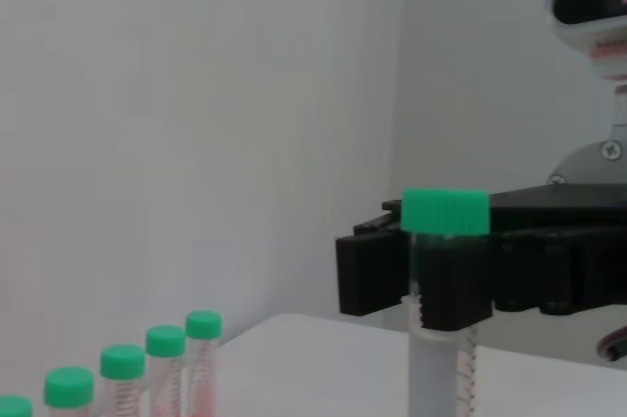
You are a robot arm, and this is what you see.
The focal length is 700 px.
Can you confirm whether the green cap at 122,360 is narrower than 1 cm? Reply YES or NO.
NO
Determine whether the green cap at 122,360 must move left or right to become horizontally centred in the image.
right
